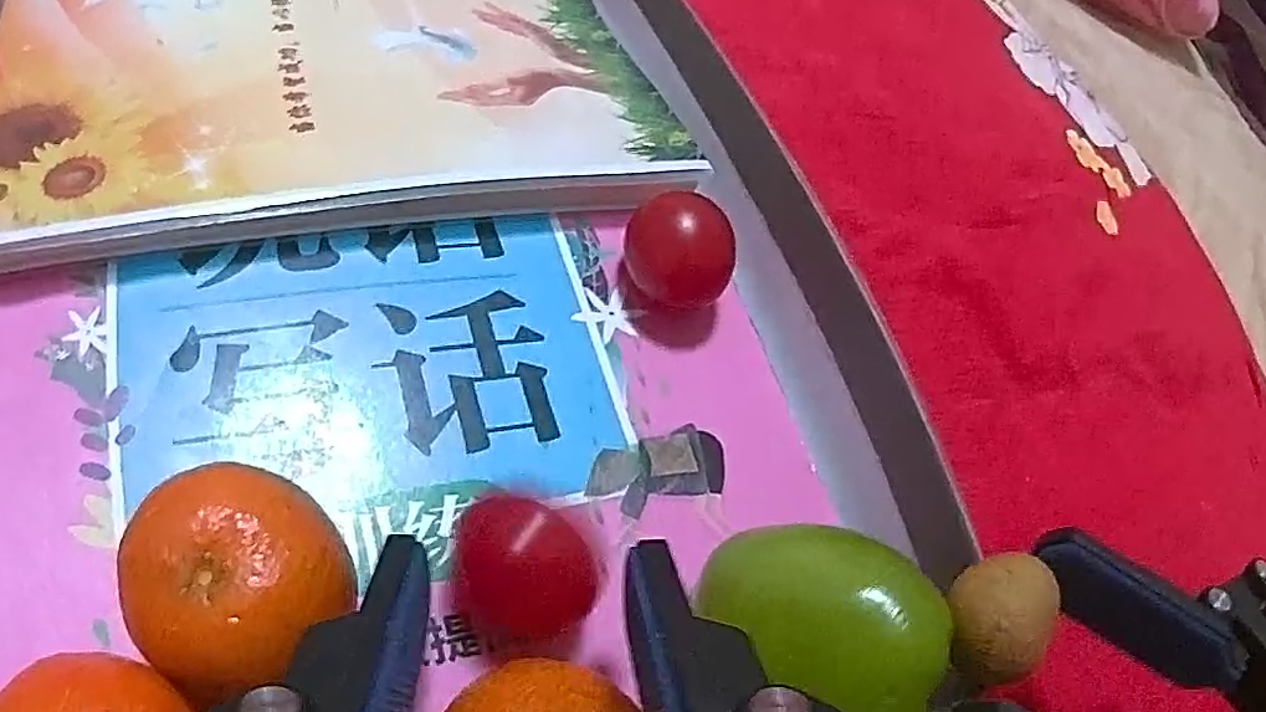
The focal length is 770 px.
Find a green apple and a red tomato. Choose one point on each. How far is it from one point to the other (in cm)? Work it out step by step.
Green apple: pixel (842, 619), depth ≈ 12.3 cm
Red tomato: pixel (676, 237), depth ≈ 18.3 cm
Gap in the image plane ≈ 7.9 cm
Depth gap = 18.3 - 12.3 = 6.0 cm
Total distance = sqrt(gap in the image plane^2 + depth gap^2) = sqrt(7.9^2 + 6.0^2) = 9.9 cm
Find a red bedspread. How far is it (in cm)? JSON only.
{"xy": [1070, 338], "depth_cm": 24.0}
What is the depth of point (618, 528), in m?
0.16
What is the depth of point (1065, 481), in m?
0.21
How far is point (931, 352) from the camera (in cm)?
21.5
